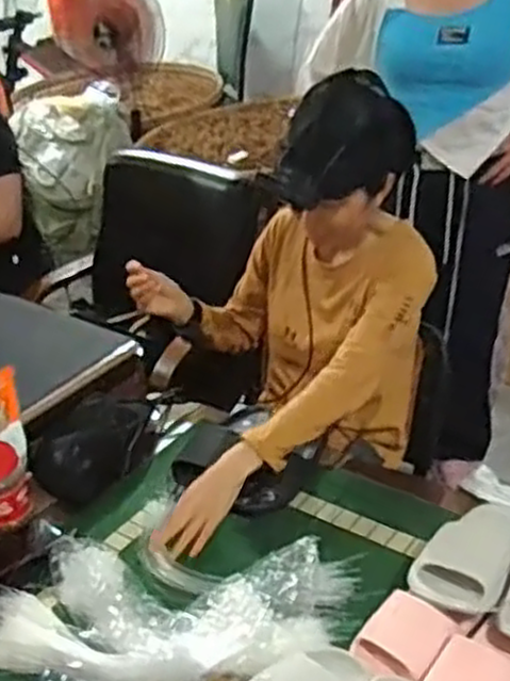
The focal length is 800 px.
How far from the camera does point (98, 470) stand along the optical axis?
4.210 feet

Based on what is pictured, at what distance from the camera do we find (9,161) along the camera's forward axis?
1955 millimetres

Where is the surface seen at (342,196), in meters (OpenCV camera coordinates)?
(0.124, -0.202, 1.246)

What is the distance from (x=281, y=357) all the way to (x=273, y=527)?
0.40m

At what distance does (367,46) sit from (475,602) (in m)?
1.17

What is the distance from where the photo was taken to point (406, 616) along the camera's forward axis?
0.95m

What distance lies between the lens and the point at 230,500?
113.4 cm

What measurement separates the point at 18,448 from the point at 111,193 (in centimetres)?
89.8

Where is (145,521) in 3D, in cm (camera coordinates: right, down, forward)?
(-16.9, 27.9, 118.8)

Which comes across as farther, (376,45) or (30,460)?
(376,45)

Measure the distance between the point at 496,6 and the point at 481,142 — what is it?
223 mm

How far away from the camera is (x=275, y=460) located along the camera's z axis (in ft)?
3.79

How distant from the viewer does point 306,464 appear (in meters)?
1.29

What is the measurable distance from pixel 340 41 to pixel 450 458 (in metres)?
0.95

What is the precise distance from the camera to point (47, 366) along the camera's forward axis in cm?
157.1

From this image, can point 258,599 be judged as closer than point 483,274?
Yes

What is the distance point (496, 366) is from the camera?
1944 mm

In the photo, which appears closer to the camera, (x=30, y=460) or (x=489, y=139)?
(x=30, y=460)

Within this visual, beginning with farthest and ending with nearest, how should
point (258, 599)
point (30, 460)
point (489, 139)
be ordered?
point (489, 139)
point (30, 460)
point (258, 599)

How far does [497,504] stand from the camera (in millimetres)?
1156

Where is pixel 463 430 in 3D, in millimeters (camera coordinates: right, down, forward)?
(497, 225, 1965)

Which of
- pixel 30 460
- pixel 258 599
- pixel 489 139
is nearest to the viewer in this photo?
pixel 258 599

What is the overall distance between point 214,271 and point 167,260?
125 millimetres
